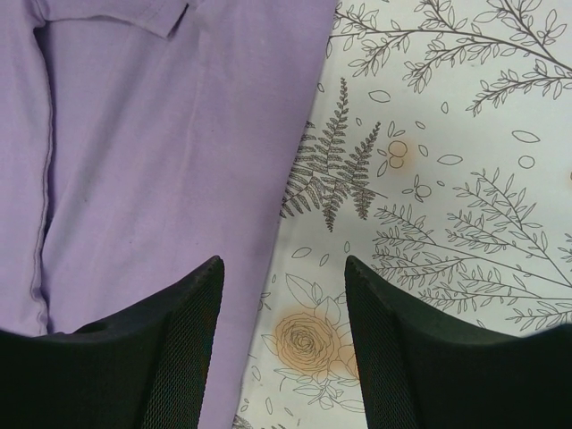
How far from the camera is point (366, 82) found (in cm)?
16.9

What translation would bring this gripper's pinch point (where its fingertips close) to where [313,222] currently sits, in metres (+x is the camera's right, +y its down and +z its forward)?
(0.016, -0.017, 0.044)

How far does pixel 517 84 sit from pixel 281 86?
10.8 cm

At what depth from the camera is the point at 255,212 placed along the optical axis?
0.664 ft

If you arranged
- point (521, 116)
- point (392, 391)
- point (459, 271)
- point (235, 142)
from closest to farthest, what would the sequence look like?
point (392, 391) < point (521, 116) < point (459, 271) < point (235, 142)

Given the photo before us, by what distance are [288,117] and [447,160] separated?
0.082 meters

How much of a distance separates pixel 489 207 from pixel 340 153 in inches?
2.98

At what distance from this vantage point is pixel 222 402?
24.2 cm

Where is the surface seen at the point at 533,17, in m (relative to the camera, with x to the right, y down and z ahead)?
(0.102, -0.083, 0.144)

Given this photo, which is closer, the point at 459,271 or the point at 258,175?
the point at 459,271

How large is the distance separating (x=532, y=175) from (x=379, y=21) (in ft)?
0.326

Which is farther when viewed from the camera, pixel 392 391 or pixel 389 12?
pixel 389 12

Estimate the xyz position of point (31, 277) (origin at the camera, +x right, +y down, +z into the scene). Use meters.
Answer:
(-0.200, 0.046, 0.272)

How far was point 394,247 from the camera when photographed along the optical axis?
18.3 cm

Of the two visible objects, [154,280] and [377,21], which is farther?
[154,280]

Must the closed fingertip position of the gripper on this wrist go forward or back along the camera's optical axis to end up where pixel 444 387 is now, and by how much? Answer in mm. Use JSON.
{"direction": "back", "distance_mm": 93}

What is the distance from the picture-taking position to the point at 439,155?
0.167 meters

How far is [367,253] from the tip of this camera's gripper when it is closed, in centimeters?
5.9

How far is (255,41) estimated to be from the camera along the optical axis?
0.594 feet

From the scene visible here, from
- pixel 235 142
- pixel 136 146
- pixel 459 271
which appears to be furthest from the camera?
pixel 136 146

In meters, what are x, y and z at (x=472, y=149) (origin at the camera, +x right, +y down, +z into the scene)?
(0.086, -0.032, 0.162)

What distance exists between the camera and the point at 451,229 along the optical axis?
0.565 ft

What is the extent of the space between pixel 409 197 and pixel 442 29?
0.077 m

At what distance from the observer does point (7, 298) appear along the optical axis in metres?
0.290

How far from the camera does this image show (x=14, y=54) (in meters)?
0.223

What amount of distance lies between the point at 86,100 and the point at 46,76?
0.030 m

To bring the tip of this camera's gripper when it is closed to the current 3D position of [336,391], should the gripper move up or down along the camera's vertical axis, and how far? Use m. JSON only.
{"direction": "down", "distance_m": 0.086}
